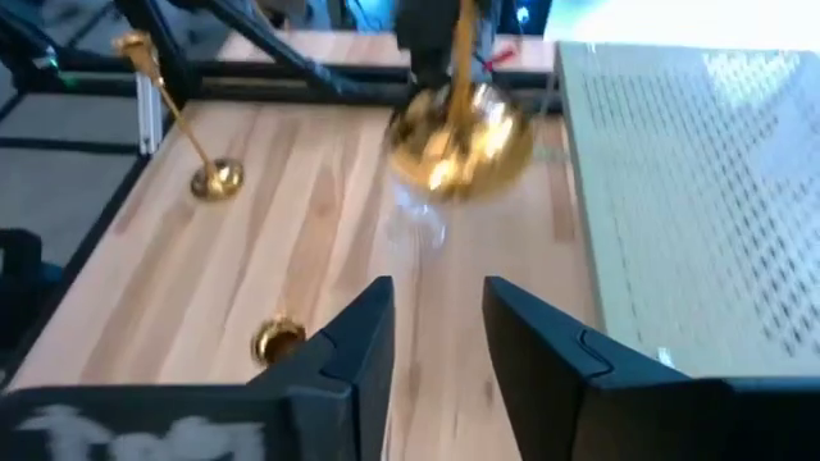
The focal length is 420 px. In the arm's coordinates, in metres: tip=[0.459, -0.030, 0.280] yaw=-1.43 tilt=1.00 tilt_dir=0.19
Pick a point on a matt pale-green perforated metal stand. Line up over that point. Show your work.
Matt pale-green perforated metal stand: pixel (693, 122)
Where the gripper would land: (449, 459)
Gap right in the image ≈ 0.212 m
Gap up in the image ≈ 0.219 m
Image right, in the arm's axes = (cos(yaw), sin(yaw)) = (cos(-1.43), sin(-1.43)) = (0.140, -0.990)
Image up, in the arm's axes = (-sin(yaw), cos(yaw)) = (0.990, 0.140)
Move = gap right · image right + gap up · image up = 0.212 · (0.140, -0.990) + 0.219 · (0.990, 0.140) = (0.246, -0.179) m
New position = tip + move = (0.459, -0.030) + (0.246, -0.179) = (0.705, -0.209) m
Length of the move = √(0.246² + (-0.179)²) = 0.304 m
Lined up before moving (within 0.02 m)? 0.304 ≥ 0.02, so no
